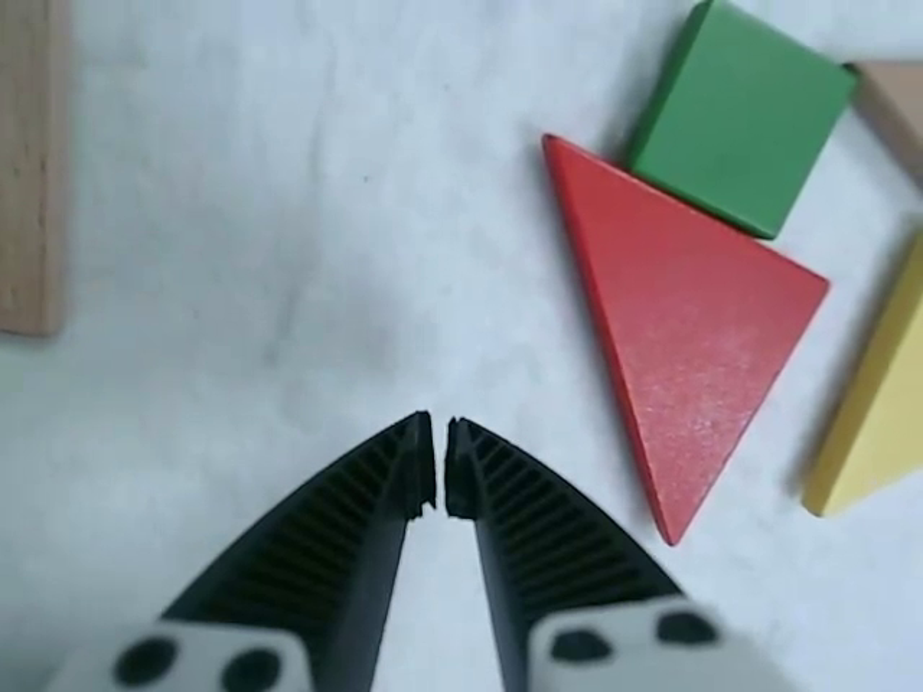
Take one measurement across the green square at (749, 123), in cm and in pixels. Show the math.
True span ~ 3.5 cm
Edges: (661, 79), (817, 157)
Span in the image = sqrt((817 - 661)**2 + (157 - 79)**2) = 174 px
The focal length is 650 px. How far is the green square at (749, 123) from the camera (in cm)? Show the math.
Depth = focal length * true span / span in the image = 650 * 3.5 / 174 = 13.1 cm
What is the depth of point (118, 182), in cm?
13.1
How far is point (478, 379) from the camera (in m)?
0.145
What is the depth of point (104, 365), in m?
0.140
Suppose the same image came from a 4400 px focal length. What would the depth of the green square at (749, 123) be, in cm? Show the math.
Depth = focal length * true span / span in the image = 4400 * 3.5 / 174 = 88.5 cm
